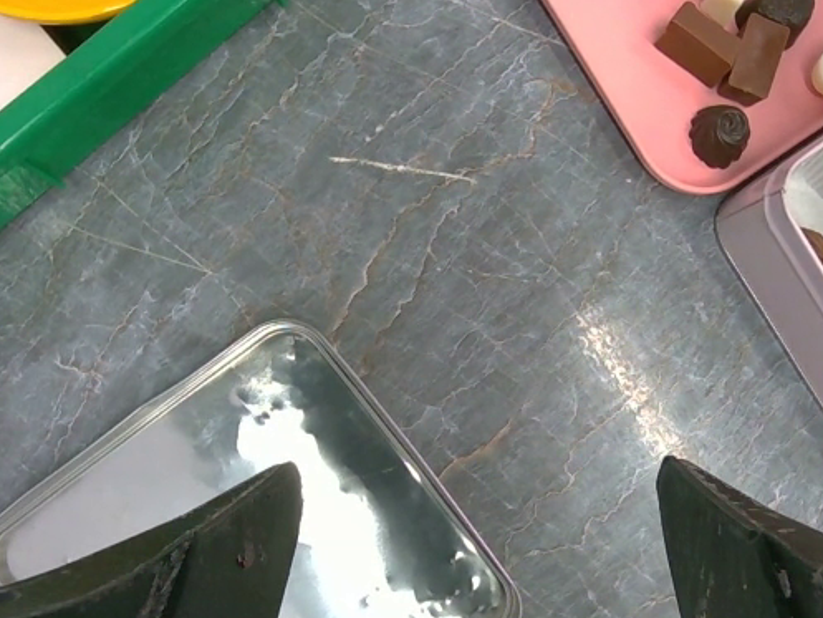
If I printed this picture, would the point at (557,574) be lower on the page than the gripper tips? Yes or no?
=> Yes.
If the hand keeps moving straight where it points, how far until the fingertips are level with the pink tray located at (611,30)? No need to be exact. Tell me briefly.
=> The pink tray located at (611,30): 0.25 metres.
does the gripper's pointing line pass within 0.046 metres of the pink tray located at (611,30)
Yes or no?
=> No.
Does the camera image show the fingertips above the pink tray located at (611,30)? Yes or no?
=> No.
